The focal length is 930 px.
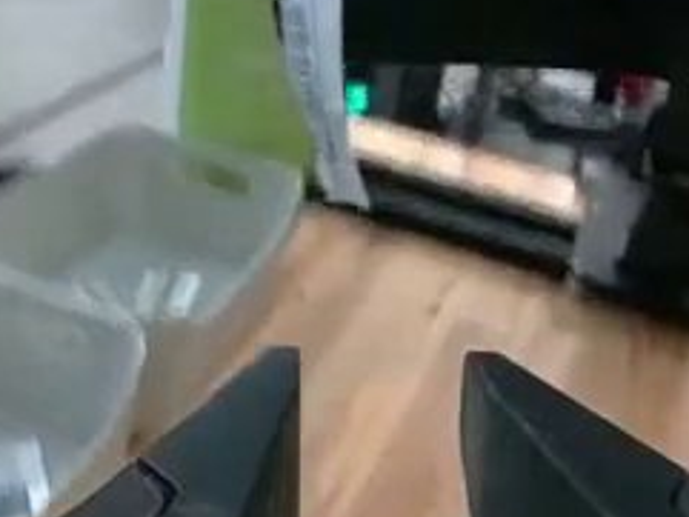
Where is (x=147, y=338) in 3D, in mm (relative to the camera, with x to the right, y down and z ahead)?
(-92, 37, 425)

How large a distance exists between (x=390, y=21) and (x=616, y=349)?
49.3cm

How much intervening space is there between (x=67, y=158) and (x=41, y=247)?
0.182 ft

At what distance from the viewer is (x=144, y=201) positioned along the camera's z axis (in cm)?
61.6

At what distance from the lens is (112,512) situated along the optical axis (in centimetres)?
6.7

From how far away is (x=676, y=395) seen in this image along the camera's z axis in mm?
581

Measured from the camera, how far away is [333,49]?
6.25 inches

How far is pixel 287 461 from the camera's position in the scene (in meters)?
0.087

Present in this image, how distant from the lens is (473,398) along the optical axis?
0.328 feet

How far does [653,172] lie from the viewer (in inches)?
24.74

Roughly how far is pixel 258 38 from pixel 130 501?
52.9 centimetres

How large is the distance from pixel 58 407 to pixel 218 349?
9.9 centimetres

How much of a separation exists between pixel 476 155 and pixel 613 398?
1.041 ft

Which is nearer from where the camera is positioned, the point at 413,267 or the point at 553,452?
the point at 553,452

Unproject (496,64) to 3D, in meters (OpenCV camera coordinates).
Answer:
(0.029, -0.037, 0.177)

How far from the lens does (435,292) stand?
64.1 cm

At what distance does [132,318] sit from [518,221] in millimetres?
382

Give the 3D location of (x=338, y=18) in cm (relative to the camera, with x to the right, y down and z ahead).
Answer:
(-0.1, -4.1, 15.7)

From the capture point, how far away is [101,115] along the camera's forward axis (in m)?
2.890
